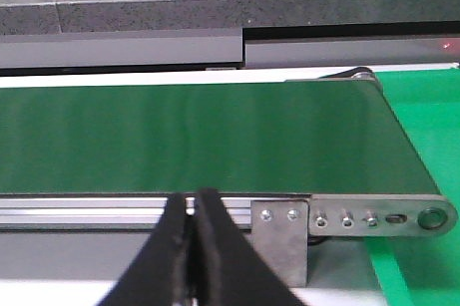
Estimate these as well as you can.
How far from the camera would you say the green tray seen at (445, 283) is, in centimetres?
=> About 30.8 cm
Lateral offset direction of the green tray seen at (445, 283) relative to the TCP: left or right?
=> Right
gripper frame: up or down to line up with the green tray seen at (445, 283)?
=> Down
